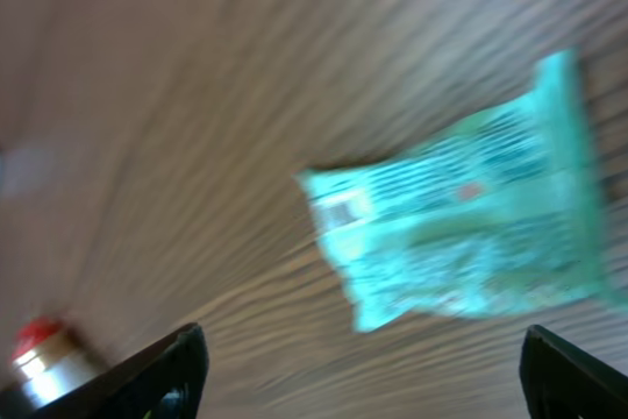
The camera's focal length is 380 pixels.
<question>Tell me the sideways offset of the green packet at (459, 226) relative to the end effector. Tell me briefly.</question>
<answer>About 42mm right, I think.</answer>
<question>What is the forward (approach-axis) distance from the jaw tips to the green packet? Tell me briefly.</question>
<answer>That'd be 74mm.</answer>
